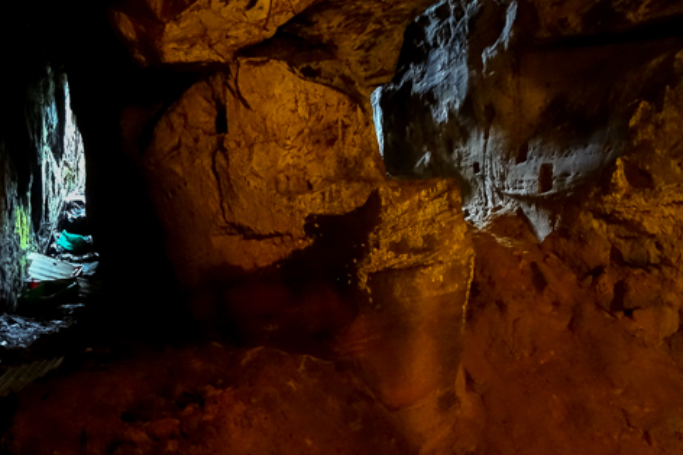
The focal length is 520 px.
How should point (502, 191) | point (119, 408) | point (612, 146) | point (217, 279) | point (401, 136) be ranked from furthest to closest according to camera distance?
1. point (401, 136)
2. point (502, 191)
3. point (612, 146)
4. point (217, 279)
5. point (119, 408)

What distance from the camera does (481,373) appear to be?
4004 millimetres

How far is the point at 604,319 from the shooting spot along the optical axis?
423cm

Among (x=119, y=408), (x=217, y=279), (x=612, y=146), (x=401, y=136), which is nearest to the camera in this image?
(x=119, y=408)

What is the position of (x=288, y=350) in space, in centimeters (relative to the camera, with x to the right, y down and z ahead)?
(-35, 83, 347)

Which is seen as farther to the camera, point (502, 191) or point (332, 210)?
point (502, 191)

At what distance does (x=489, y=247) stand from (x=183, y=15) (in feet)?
10.3

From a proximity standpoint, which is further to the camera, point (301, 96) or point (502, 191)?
point (502, 191)

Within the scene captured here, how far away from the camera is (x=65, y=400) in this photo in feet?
9.49

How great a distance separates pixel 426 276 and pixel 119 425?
2089 millimetres

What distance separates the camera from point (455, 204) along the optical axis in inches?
147

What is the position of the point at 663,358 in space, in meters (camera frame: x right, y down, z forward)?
(2.50, 1.02, 4.00)

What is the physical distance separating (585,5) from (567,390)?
3.28 metres

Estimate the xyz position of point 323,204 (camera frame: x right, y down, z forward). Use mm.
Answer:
(-120, -149, 3472)

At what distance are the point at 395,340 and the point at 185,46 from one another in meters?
2.27

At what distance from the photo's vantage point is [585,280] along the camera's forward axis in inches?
176

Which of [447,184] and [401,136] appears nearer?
[447,184]

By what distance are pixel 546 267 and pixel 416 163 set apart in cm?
254

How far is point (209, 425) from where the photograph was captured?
2.94 meters

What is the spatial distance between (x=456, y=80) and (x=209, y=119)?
3.37 meters

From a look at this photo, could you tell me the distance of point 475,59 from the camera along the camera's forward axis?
5613mm

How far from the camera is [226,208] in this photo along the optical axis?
342cm

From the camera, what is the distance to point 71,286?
6551 millimetres
